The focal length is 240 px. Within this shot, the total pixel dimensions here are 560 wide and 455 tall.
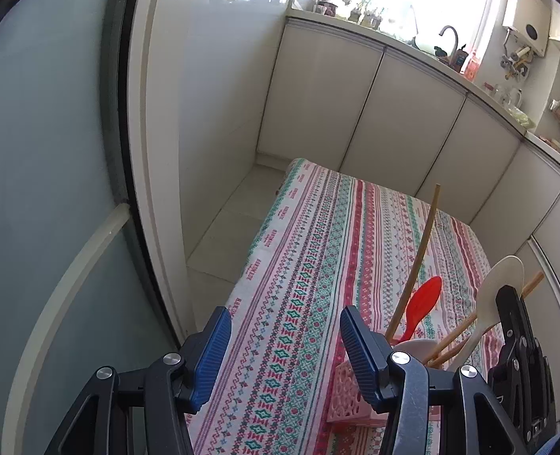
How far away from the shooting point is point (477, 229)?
0.990m

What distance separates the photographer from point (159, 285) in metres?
0.268

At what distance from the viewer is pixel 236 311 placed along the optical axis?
0.274m

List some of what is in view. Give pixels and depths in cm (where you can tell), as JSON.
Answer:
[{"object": "red spoon", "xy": [422, 305], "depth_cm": 17.2}, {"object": "patterned tablecloth", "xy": [297, 287], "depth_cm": 32.4}, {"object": "pink lattice holder", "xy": [350, 397], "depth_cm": 17.5}, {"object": "glass door", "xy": [39, 207]}, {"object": "cream spoon", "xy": [493, 291], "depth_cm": 13.0}]

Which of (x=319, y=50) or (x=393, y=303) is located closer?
(x=393, y=303)

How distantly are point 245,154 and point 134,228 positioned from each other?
82.8 cm

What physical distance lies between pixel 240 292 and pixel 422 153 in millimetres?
1034

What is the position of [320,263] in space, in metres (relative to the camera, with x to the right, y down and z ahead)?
(0.062, 0.055, 0.367)

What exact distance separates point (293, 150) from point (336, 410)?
3.475 feet

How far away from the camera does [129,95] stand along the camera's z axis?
128 millimetres

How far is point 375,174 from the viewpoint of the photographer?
106.9 centimetres

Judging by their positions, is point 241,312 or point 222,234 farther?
point 222,234

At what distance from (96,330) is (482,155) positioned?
139.4cm

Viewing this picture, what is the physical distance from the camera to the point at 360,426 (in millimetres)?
193

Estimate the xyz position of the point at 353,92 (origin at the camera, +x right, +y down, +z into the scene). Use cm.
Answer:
(29.5, -56.3, 86.3)

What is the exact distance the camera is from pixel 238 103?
2.250 feet

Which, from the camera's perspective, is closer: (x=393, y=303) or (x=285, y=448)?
(x=285, y=448)

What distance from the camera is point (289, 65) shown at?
2.795 ft
